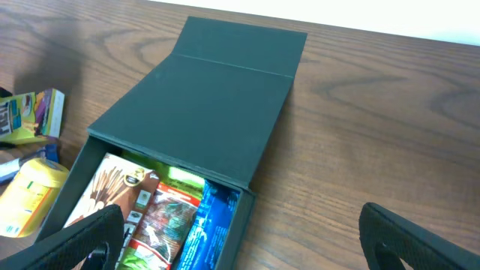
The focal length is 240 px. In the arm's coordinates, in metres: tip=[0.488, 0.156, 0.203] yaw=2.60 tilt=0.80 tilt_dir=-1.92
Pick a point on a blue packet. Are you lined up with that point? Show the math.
Blue packet: at (207, 235)
Going straight down, the gripper lands at: (272, 223)
Offset right in the picture ~ -0.067 m
Offset up in the picture ~ -0.012 m
Picture right, in the arm's axes = (cos(yaw), sin(yaw)) = (cos(2.60), sin(2.60)) = (-0.857, 0.516)
Picture up, in the arm's axes = (-sin(yaw), cos(yaw)) = (-0.516, -0.857)
Move = offset right * picture right + offset up * picture up = -0.067 * (-0.857, 0.516) + (-0.012) * (-0.516, -0.857) = (0.064, -0.024) m
Goal = tip + move = (0.488, 0.156) + (0.064, -0.024) = (0.552, 0.132) m
Length of the move = sqrt(0.064**2 + (-0.024)**2) = 0.068 m
Lined up (within 0.02 m)? 0.068 >= 0.02, so no
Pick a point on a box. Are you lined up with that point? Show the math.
Box: at (193, 117)
Going straight down, the gripper lands at: (272, 223)
Offset right in the picture ~ -0.085 m
Offset up in the picture ~ 0.117 m
Picture right, in the arm's axes = (cos(yaw), sin(yaw)) = (cos(2.60), sin(2.60)) = (-0.857, 0.516)
Picture up, in the arm's axes = (-sin(yaw), cos(yaw)) = (-0.516, -0.857)
Move = offset right * picture right + offset up * picture up = -0.085 * (-0.857, 0.516) + 0.117 * (-0.516, -0.857) = (0.012, -0.144) m
Goal = tip + move = (0.488, 0.156) + (0.012, -0.144) = (0.500, 0.012) m
Length of the move = sqrt(0.012**2 + (-0.144)**2) = 0.144 m
Lined up (within 0.02 m)? 0.144 >= 0.02, so no
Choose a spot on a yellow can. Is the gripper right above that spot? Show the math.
Yellow can: at (28, 196)
Going straight down, the gripper lands at: (272, 223)
Offset right in the picture ~ -0.301 m
Offset up in the picture ~ 0.029 m
Picture right, in the arm's axes = (cos(yaw), sin(yaw)) = (cos(2.60), sin(2.60)) = (-0.857, 0.516)
Picture up, in the arm's axes = (-sin(yaw), cos(yaw)) = (-0.516, -0.857)
Move = offset right * picture right + offset up * picture up = -0.301 * (-0.857, 0.516) + 0.029 * (-0.516, -0.857) = (0.243, -0.180) m
Goal = tip + move = (0.488, 0.156) + (0.243, -0.180) = (0.731, -0.024) m
Length of the move = sqrt(0.243**2 + (-0.180)**2) = 0.302 m
Lined up (within 0.02 m)? 0.302 >= 0.02, so no
